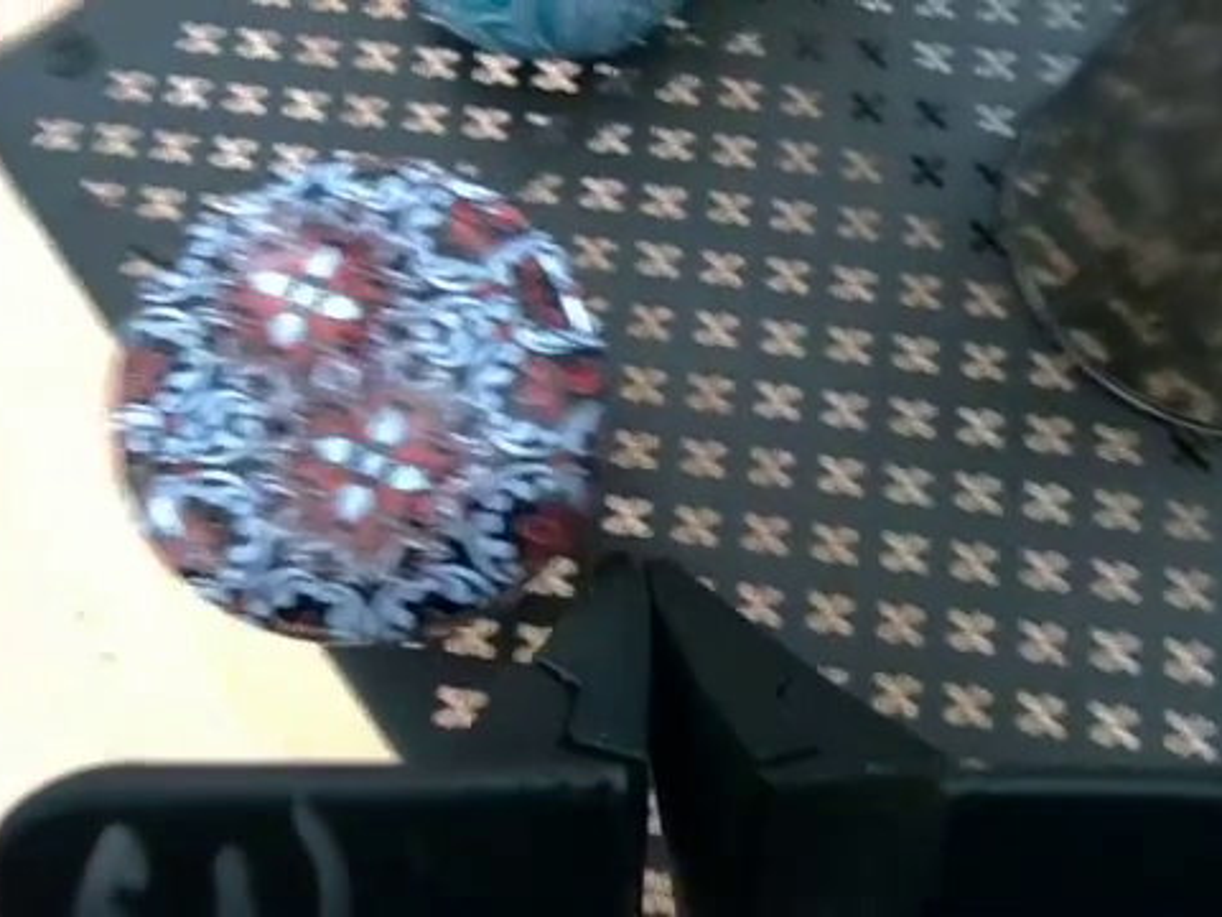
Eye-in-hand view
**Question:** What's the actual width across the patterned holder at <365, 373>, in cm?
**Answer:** The patterned holder at <365, 373>: about 5.7cm.

